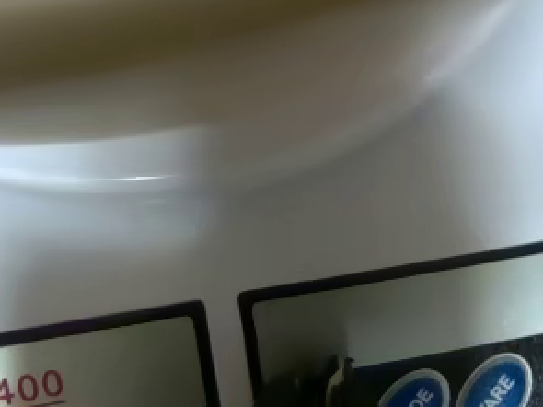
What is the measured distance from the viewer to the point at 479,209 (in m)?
0.097

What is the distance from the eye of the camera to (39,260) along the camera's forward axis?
0.095 m

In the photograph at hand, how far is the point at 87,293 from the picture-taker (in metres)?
0.095

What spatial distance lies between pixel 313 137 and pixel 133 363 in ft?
0.150

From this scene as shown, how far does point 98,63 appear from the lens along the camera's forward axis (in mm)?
100

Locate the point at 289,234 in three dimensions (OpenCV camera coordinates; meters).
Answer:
(0.003, 0.005, 0.096)

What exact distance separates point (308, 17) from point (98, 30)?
35mm

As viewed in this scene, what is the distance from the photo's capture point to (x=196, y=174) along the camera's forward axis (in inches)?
3.78

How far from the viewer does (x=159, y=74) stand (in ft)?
0.326

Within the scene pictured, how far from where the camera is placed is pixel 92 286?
3.75 inches

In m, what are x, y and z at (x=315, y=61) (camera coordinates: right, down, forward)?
(0.007, -0.023, 0.099)

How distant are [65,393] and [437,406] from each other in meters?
0.059

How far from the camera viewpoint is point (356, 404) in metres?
0.081

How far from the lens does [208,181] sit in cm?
9.6

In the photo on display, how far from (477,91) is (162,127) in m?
0.052

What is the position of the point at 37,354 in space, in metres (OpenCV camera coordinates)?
(-0.036, 0.023, 0.095)

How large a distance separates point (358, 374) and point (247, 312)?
0.068ft
